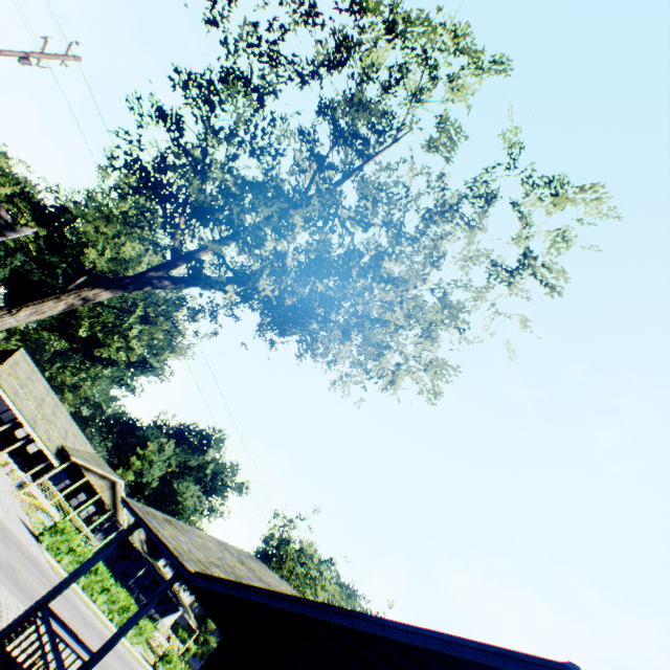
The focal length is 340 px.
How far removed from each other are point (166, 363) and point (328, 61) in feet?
220

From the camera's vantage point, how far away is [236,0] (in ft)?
26.2

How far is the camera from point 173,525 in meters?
10.1

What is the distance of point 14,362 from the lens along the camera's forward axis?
34.2 metres

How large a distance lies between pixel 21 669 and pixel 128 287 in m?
9.41

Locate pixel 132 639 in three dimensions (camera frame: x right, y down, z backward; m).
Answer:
(-17.67, 26.53, -29.22)

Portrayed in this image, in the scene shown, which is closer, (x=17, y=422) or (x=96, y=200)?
(x=96, y=200)

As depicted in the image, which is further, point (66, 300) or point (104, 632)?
point (104, 632)

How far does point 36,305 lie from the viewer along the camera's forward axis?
305 inches

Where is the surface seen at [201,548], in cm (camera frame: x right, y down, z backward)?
(-377, 601, -945)

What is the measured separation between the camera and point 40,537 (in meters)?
24.5

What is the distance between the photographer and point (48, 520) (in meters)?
34.7

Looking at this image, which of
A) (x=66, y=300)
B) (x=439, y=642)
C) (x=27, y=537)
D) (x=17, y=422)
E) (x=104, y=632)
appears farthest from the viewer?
(x=17, y=422)

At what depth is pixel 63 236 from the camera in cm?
5250

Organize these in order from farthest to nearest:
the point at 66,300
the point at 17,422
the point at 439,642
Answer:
the point at 17,422, the point at 66,300, the point at 439,642

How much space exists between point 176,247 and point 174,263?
1.51 feet

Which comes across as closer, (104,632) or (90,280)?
(104,632)

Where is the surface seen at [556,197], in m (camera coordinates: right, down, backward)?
(5.86, -3.64, -8.86)

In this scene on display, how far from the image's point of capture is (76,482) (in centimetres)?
3719

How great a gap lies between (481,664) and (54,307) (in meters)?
10.7

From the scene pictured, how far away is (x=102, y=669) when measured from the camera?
18.1 metres

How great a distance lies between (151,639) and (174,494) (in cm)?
2749

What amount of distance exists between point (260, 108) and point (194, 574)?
1051 cm
